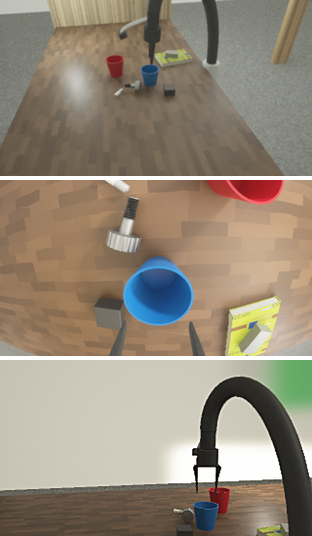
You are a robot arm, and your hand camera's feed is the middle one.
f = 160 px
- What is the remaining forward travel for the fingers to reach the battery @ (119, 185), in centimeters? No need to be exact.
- approximately 12 cm
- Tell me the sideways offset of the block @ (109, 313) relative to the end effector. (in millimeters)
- left by 83 mm
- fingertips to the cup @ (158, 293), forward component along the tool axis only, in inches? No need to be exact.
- approximately 4 in
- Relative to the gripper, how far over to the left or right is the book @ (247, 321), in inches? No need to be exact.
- right by 7 in
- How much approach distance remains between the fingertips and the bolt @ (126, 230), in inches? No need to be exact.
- approximately 4 in
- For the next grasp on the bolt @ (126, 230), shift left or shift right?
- left
